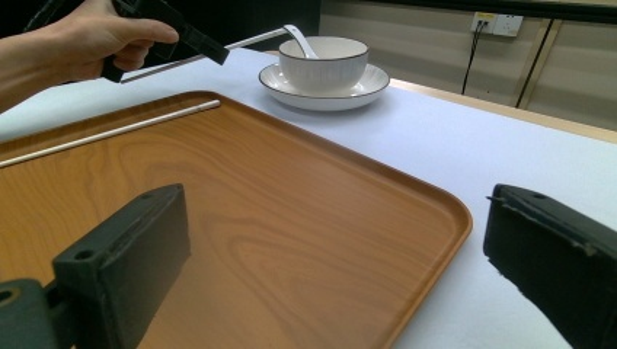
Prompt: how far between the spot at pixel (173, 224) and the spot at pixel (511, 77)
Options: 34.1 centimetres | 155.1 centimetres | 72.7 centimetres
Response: 155.1 centimetres

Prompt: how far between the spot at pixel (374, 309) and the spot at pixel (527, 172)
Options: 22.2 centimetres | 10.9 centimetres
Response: 22.2 centimetres

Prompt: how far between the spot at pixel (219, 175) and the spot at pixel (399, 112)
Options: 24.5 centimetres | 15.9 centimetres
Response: 24.5 centimetres

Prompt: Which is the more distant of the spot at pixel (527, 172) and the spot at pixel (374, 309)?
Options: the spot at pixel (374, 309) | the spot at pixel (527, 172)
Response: the spot at pixel (527, 172)

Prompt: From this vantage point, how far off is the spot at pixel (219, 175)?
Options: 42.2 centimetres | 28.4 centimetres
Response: 28.4 centimetres

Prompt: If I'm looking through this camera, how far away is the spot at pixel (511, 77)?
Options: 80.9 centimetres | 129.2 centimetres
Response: 129.2 centimetres

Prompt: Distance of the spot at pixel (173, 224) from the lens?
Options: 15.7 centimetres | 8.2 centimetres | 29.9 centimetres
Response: 8.2 centimetres

